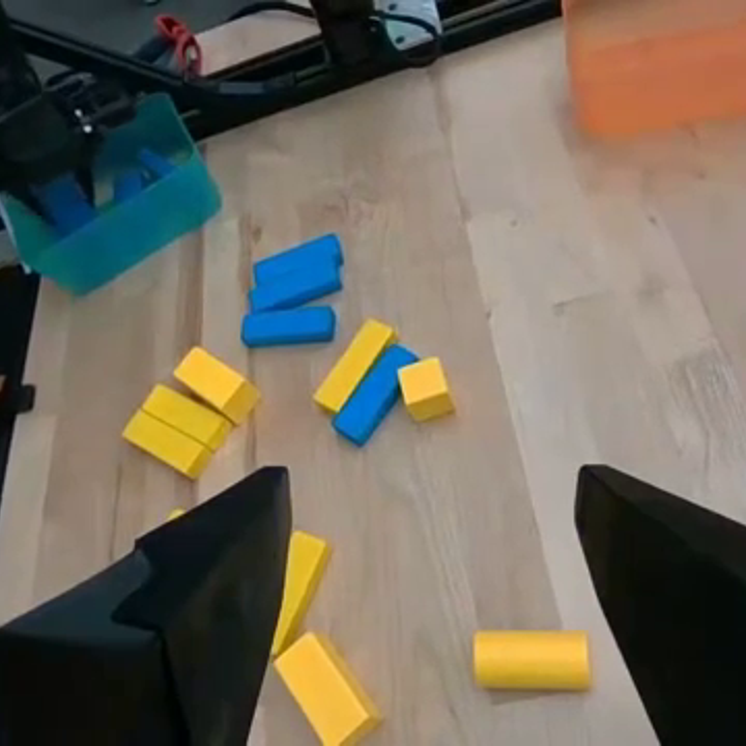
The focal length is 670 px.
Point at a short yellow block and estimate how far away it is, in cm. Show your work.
Pixel: (204, 374)
Opposite edges: (183, 358), (251, 409)
Size in the image = √((251 − 183)² + (409 − 358)²) = 85 px
Actual size ≈ 6.8 cm
Depth = focal length × actual size ÷ size in the image = 670 × 6.8 ÷ 85 = 53.6 cm
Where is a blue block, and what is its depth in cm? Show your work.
Pixel: (357, 421)
Opposite edges: (346, 435), (408, 350)
Size in the image = √((408 − 346)² + (435 − 350)²) = 105 px
Actual size ≈ 7.7 cm
Depth = focal length × actual size ÷ size in the image = 670 × 7.7 ÷ 105 = 49.1 cm
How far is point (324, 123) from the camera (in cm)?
65.3
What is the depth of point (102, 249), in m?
0.609
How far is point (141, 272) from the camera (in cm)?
62.8
